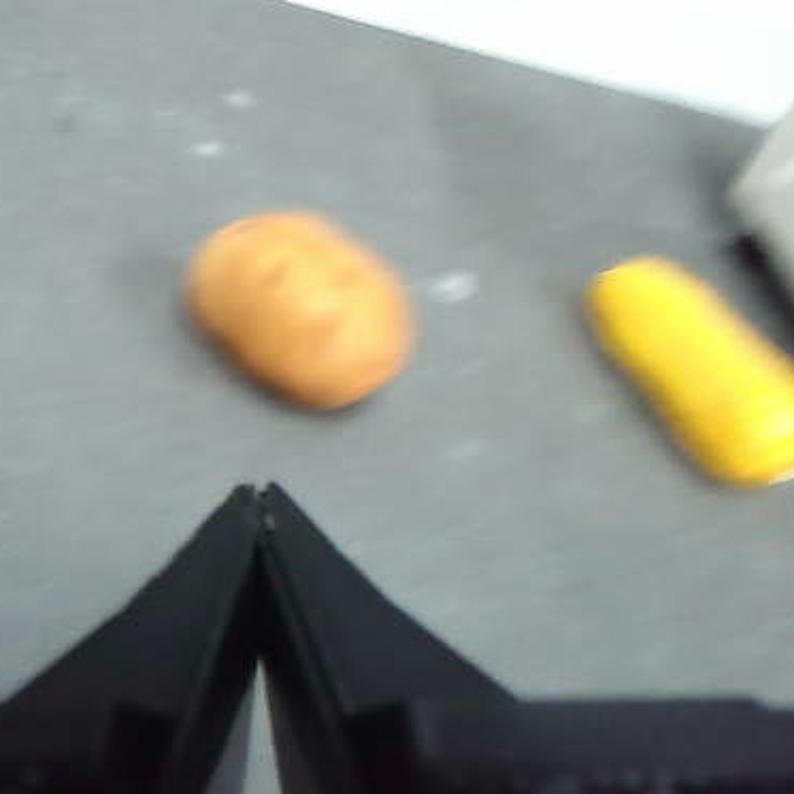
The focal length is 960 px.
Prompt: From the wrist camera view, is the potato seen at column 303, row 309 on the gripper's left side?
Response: No.

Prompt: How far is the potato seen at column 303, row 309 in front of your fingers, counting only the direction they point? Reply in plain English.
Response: In the gripper's forward direction, the gap from the tips to the potato seen at column 303, row 309 measures 21 cm.

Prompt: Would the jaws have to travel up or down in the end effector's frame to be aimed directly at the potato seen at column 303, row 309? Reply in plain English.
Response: To aim directly at the potato seen at column 303, row 309, the end effector must shift, in its own frame, down.

